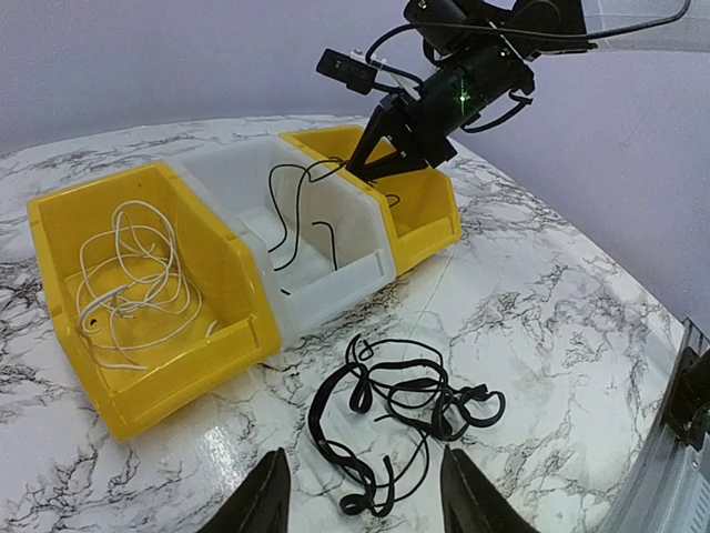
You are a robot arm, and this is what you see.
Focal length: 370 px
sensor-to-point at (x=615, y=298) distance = 449 millimeters
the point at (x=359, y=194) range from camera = 300 millimeters
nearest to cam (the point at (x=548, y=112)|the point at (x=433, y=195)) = The point at (x=433, y=195)
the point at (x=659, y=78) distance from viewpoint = 433 millimeters
